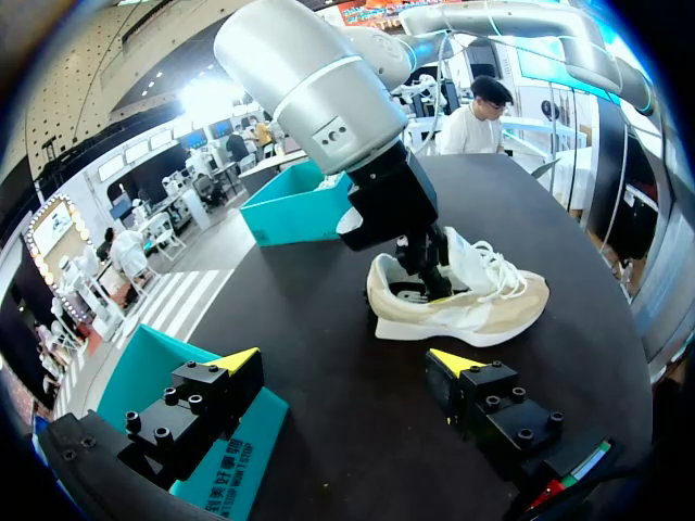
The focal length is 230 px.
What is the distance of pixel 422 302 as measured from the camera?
1.029 feet

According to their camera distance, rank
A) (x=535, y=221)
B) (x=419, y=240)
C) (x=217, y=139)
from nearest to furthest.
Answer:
(x=419, y=240)
(x=535, y=221)
(x=217, y=139)

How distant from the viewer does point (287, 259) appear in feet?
1.894

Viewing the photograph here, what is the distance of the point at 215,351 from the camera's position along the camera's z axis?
0.399 metres

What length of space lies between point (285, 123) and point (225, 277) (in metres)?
2.337

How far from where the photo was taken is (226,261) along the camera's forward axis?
2.421 meters

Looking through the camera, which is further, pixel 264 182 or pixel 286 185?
pixel 264 182

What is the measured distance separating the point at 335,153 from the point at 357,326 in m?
0.279

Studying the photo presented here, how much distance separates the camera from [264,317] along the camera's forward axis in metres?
0.441

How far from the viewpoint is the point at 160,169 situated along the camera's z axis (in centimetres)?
412.3

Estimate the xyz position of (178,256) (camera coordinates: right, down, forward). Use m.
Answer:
(-2.812, -0.159, 3.148)

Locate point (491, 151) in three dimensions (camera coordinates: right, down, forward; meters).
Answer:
(0.949, -0.745, 1.132)

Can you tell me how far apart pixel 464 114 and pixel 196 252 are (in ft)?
12.053

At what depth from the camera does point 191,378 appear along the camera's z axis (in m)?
0.060

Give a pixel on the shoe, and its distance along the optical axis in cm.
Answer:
(467, 309), 25.9 cm

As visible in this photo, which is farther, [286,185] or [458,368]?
[286,185]

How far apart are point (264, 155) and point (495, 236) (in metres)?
5.112

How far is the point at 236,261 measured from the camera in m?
2.342
